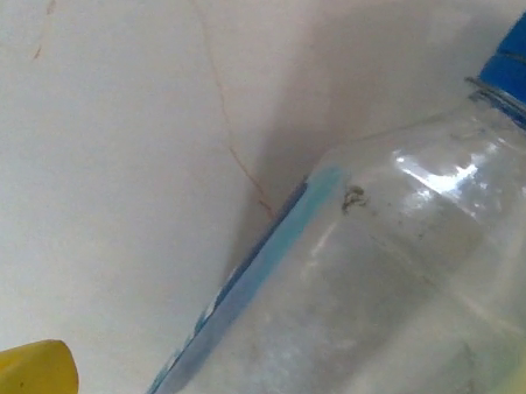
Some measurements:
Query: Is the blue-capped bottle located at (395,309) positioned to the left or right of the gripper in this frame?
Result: right
